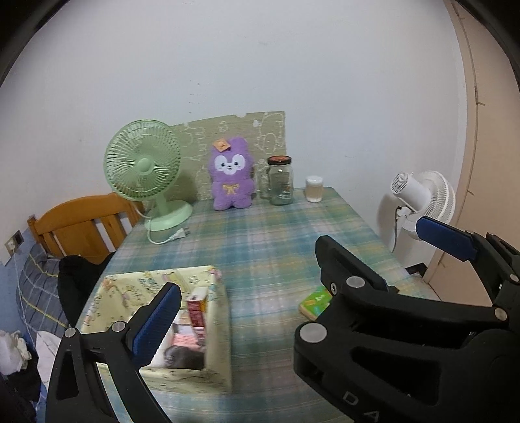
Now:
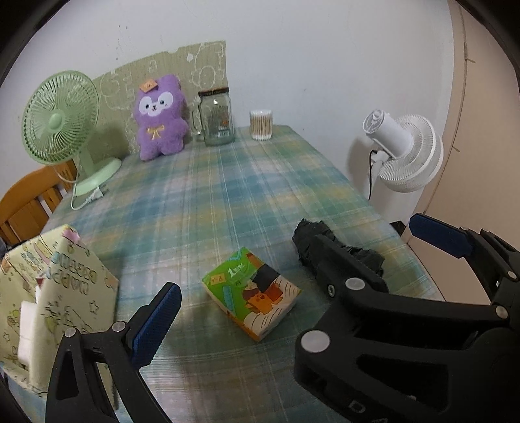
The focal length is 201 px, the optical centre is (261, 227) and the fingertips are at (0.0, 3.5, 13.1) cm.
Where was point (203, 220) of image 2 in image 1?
[287, 267]
